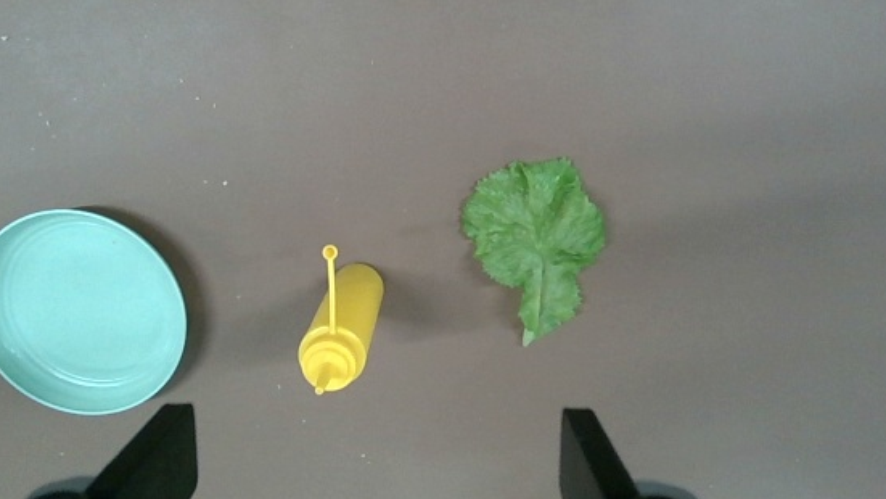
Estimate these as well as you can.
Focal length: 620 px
Input: If the crinkly green lettuce leaf at 537,229 tows the yellow squeeze bottle at 341,330 behind it, which way is the pair heading in the image, right or left?
[1] right [2] left
Output: 1
Input: If the crinkly green lettuce leaf at 537,229 is tapped gently on its left side as the camera sees it, so it shifts a bit, are the yellow squeeze bottle at 341,330 and the crinkly green lettuce leaf at 537,229 closer together or further apart afterwards?
[1] further apart [2] closer together
Output: 1
Input: A gripper starting at the camera moves straight at a fixed speed. Which of the crinkly green lettuce leaf at 537,229 or the yellow squeeze bottle at 341,330 takes less time to reach?
[1] the yellow squeeze bottle [2] the crinkly green lettuce leaf
Output: 1
